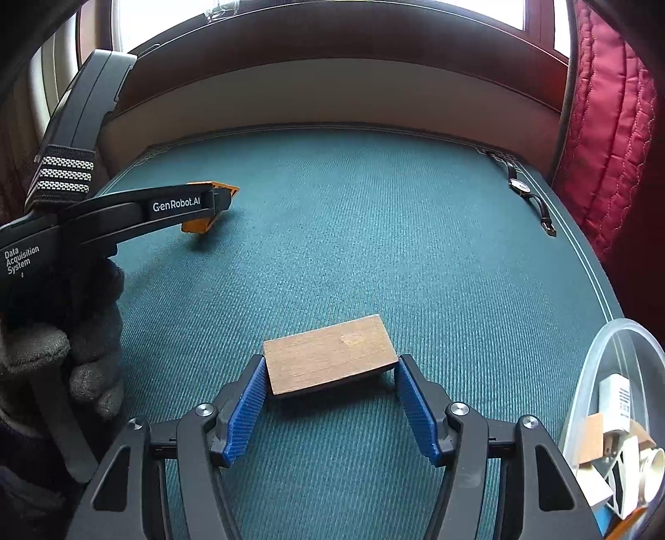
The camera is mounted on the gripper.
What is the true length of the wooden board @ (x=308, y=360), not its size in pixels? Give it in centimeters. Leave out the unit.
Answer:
6
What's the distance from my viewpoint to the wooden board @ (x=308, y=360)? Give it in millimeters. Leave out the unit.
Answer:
110
